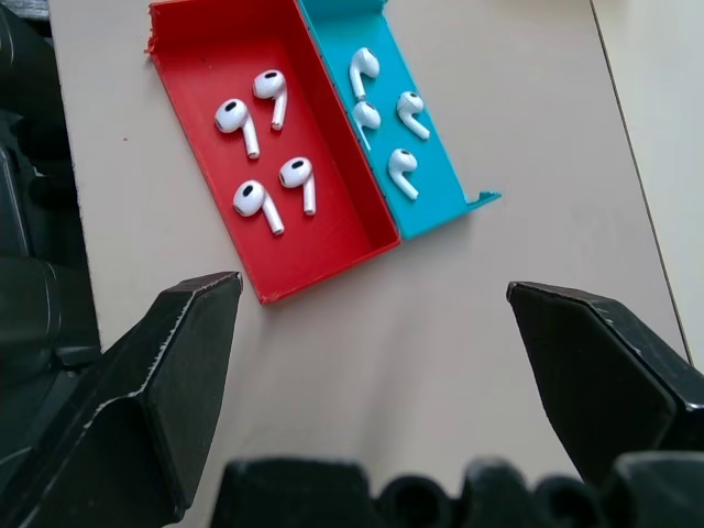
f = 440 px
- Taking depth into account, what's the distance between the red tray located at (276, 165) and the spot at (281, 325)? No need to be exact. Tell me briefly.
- Roughly 3 in in a straight line.
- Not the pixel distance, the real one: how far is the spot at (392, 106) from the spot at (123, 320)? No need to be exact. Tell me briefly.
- roughly 8 in
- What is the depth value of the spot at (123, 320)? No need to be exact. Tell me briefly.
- 8 in from the camera.
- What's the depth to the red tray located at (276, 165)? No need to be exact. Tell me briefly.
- Maybe 9 in.
